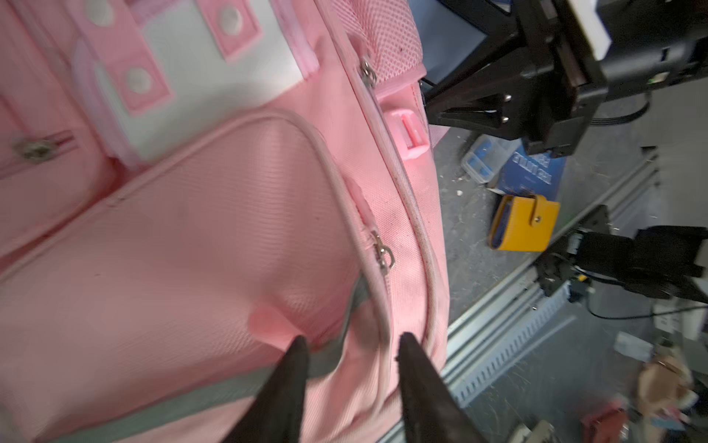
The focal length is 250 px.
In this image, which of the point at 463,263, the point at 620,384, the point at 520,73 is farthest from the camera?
the point at 620,384

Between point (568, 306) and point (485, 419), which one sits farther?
point (568, 306)

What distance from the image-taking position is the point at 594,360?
499 mm

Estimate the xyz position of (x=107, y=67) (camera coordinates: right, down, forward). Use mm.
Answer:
(-121, -66, 121)

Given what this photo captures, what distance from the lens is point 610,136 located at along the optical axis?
0.455 m

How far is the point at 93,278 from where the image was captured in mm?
124

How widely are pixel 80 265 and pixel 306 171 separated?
0.122 meters

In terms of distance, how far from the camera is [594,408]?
1.697 feet

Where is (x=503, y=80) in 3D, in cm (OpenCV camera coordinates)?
(9.3, -7.6, 15.3)

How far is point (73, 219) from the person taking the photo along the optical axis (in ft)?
0.411

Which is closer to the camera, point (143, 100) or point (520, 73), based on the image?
point (143, 100)

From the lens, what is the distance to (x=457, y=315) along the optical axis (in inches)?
13.76

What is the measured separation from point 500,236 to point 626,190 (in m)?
0.371

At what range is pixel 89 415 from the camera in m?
0.123

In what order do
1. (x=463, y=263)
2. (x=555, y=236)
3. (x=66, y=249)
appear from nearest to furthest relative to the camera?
(x=66, y=249), (x=463, y=263), (x=555, y=236)

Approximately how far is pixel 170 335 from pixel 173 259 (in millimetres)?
35

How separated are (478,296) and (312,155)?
13.66 inches

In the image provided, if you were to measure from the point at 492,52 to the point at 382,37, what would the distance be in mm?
76

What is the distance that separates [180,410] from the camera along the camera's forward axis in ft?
0.395

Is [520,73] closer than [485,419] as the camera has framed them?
Yes

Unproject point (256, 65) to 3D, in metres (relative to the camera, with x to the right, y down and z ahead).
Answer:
(-0.050, -0.070, 0.128)

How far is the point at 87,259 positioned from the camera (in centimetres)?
12.4

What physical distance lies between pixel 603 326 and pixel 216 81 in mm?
740
